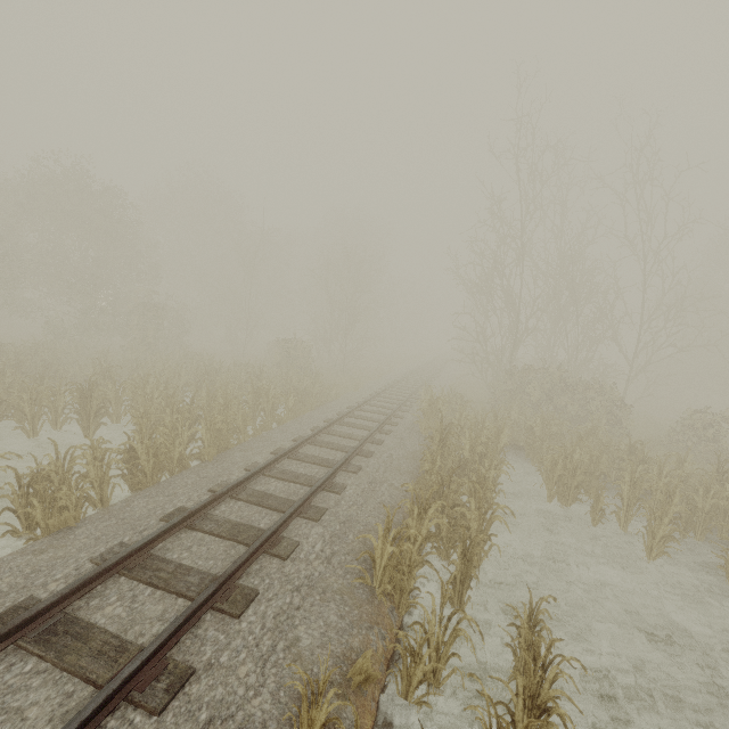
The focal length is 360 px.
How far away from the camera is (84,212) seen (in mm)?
21266

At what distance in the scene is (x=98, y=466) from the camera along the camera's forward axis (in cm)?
771

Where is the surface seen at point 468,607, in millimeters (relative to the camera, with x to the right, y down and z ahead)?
(1855, 4329, 6488)

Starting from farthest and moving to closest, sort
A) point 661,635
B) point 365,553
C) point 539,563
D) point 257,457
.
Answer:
point 257,457
point 539,563
point 661,635
point 365,553

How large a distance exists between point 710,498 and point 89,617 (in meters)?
12.7

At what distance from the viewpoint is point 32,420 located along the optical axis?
10805 millimetres

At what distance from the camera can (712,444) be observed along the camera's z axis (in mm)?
15055

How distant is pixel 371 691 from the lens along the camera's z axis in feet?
14.6

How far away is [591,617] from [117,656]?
7.34 metres

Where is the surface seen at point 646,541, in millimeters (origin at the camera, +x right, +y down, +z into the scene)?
(7058, 4434, 9125)

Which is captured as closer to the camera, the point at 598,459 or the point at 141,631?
the point at 141,631

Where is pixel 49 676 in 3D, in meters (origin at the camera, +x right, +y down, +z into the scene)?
(-3.20, 3.16, 3.70)

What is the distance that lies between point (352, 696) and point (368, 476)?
5.22 metres

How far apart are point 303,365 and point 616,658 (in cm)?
1852

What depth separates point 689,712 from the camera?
5.02 m

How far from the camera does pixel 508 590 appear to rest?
6992mm

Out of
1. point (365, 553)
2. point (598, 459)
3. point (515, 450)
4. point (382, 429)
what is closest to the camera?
point (365, 553)

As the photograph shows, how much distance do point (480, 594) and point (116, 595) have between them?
5935 millimetres

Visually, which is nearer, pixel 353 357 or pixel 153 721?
pixel 153 721

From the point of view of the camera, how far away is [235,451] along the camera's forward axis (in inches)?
403

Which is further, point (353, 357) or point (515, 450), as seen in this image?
point (353, 357)
